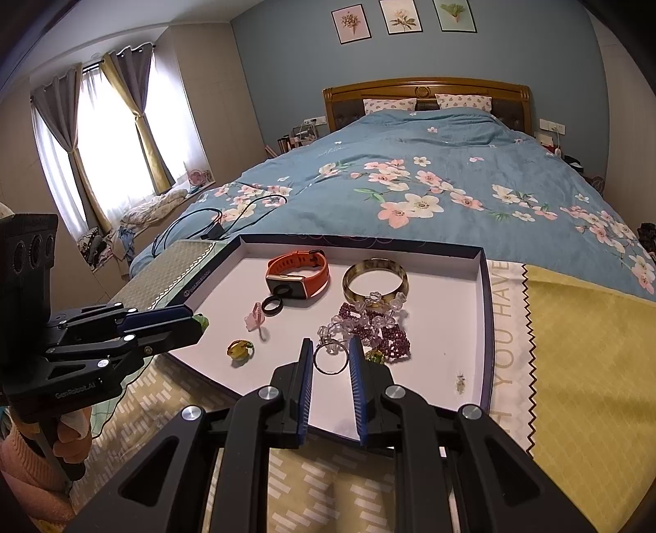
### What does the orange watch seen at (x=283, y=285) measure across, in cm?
Around 6.2 cm, I'd say.

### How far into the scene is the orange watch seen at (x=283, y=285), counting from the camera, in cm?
23.9 cm.

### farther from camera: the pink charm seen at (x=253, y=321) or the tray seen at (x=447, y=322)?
The pink charm is deeper.

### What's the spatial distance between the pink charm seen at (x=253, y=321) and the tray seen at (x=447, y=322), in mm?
Roughly 171 mm.

